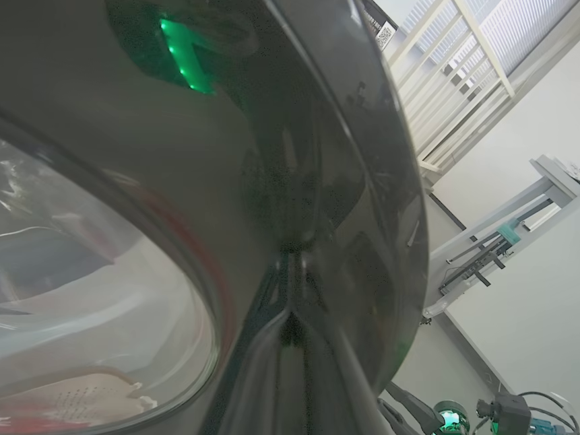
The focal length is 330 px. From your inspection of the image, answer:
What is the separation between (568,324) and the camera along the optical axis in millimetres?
1097

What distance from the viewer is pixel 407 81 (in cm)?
192.9

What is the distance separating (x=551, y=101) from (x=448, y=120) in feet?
2.103

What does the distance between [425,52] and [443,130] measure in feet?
2.634

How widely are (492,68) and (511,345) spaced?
70.76 inches

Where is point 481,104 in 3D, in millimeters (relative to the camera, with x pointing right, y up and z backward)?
(1407, 829, -2390)

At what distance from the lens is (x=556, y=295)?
3.718 feet

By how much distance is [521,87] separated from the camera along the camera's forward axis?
7.584ft

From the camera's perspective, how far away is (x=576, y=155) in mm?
1984

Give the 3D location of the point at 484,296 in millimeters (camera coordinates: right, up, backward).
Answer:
(803, -326, -1316)

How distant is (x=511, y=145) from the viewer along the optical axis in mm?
2292

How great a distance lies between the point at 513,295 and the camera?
4.055 feet

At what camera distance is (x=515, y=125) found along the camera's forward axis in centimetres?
229.7

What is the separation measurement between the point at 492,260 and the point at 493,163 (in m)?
1.389

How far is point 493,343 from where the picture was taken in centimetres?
126.4

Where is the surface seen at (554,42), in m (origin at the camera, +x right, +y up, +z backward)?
(1.816, 1.212, -2.193)

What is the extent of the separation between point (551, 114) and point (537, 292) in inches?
62.32

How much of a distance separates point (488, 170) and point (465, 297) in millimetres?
1418
